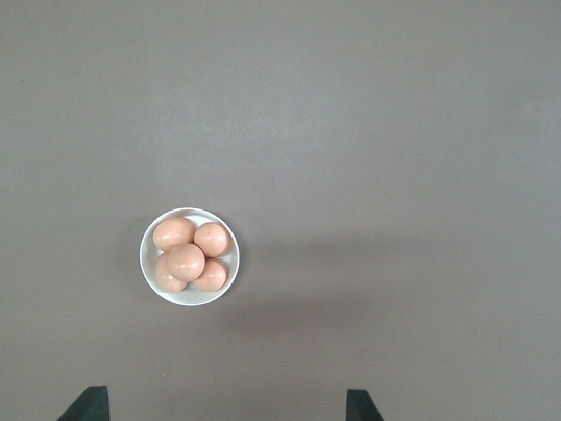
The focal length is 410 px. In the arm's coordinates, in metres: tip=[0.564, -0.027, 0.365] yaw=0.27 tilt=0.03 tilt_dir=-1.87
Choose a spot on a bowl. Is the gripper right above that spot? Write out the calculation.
Bowl: at (190, 296)
Going straight down, the gripper lands at: (253, 257)
Offset right in the image ≈ -0.078 m
Offset up in the image ≈ -0.044 m
Image right, in the arm's axes = (cos(yaw), sin(yaw)) = (cos(0.27), sin(0.27)) = (0.964, 0.267)
Image up, in the arm's axes = (-sin(yaw), cos(yaw)) = (-0.267, 0.964)
Move = offset right * image right + offset up * image up = -0.078 * (0.964, 0.267) + (-0.044) * (-0.267, 0.964) = (-0.063, -0.063) m
New position = tip + move = (0.564, -0.027) + (-0.063, -0.063) = (0.501, -0.090) m
Distance to move = sqrt((-0.063)^2 + (-0.063)^2) = 0.089 m
Lined up (within 0.02 m)? 0.089 >= 0.02, so no
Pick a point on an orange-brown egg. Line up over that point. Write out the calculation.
Orange-brown egg: at (211, 237)
Going straight down, the gripper lands at: (253, 257)
Offset right in the image ≈ -0.048 m
Offset up in the image ≈ 0.032 m
Image right, in the arm's axes = (cos(yaw), sin(yaw)) = (cos(0.27), sin(0.27)) = (0.964, 0.267)
Image up, in the arm's axes = (-sin(yaw), cos(yaw)) = (-0.267, 0.964)
Move = offset right * image right + offset up * image up = -0.048 * (0.964, 0.267) + 0.032 * (-0.267, 0.964) = (-0.055, 0.018) m
New position = tip + move = (0.564, -0.027) + (-0.055, 0.018) = (0.509, -0.009) m
Distance to move = sqrt((-0.055)^2 + 0.018^2) = 0.058 m
Lined up already (within 0.02 m)? 0.058 >= 0.02, so no
